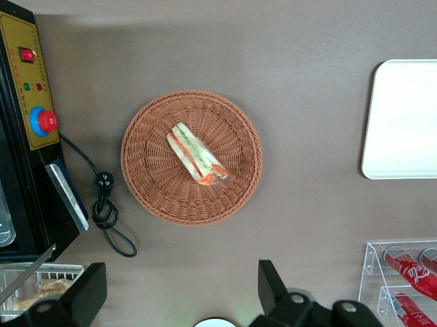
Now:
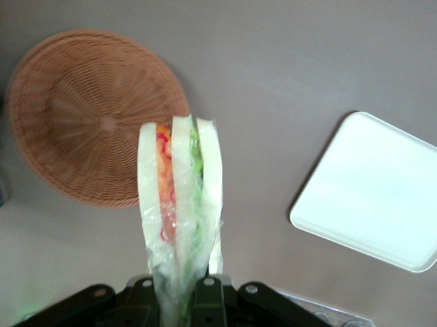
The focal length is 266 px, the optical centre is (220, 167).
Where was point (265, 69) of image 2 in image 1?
[292, 64]
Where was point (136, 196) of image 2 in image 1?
[235, 204]
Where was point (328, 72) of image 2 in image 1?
[344, 43]
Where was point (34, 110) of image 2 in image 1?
[138, 171]
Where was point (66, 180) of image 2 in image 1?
[178, 214]
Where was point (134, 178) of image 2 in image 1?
[225, 193]
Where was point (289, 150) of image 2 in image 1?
[339, 118]
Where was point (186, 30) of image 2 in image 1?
[222, 64]
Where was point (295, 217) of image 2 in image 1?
[368, 171]
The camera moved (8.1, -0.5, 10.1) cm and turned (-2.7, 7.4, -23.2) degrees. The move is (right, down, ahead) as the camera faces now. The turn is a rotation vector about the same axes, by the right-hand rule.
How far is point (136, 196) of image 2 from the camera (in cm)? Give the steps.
Match in image 1: (235, 204)
Lens distortion: small
Corrected for the turn = (235, 204) rotated by (2.7, -7.4, 23.2) degrees = (188, 188)
Disparity in x = 188 − 136 = 52 px
Pixels from centre = 188 − 220 = -32 px
Depth = (focal length × move right − pixels from centre × move ahead) ÷ disparity = (266 × 8.1 − (-32) × 10.1) ÷ 52 = (2154.6 − (-323.2)) ÷ 52 = 2477.8 ÷ 52 = 47.7 cm
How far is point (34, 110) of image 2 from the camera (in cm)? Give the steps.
Match in image 1: (138, 171)
Lens distortion: small
Corrected for the turn = (138, 171) rotated by (2.7, -7.4, 23.2) degrees = (107, 117)
Disparity in x = 107 − 34 = 73 px
Pixels from centre = 107 − 220 = -113 px
Depth = (focal length × move right − pixels from centre × move ahead) ÷ disparity = (266 × 8.1 − (-113) × 10.1) ÷ 73 = (2154.6 − (-1141.3)) ÷ 73 = 3295.9 ÷ 73 = 45.1 cm
